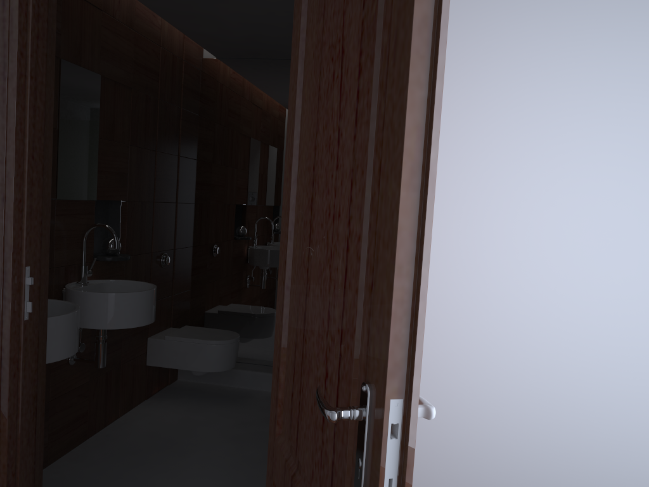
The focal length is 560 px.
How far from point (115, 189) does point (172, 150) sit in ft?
2.33

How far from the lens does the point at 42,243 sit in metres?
1.51

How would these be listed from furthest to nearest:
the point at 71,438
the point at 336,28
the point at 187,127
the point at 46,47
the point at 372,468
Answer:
the point at 187,127
the point at 71,438
the point at 46,47
the point at 336,28
the point at 372,468

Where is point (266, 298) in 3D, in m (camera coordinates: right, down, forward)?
(-0.42, 0.40, 4.06)

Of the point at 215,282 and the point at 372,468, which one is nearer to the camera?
the point at 372,468

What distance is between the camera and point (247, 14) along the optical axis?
3.04 metres

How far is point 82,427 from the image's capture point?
9.63 feet

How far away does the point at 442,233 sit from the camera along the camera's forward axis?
1.24 m

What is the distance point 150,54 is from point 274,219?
1.34 metres

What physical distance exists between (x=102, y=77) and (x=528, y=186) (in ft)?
7.91

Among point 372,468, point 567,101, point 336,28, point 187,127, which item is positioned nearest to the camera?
point 372,468

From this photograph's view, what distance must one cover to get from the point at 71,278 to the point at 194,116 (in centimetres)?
167

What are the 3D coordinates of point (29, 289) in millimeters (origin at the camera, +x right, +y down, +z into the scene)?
(-753, 117, 1435)

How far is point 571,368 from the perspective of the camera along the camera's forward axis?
1209 millimetres

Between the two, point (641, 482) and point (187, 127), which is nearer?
point (641, 482)

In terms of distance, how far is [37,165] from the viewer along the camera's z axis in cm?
143

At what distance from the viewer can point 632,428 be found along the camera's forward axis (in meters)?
1.19

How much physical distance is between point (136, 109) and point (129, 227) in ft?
2.24

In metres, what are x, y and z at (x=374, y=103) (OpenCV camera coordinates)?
(0.06, -0.18, 0.70)

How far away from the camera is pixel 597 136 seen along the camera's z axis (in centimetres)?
117

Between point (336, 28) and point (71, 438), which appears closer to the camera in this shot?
point (336, 28)

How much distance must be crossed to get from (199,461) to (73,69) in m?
2.00

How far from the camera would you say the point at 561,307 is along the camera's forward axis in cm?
121
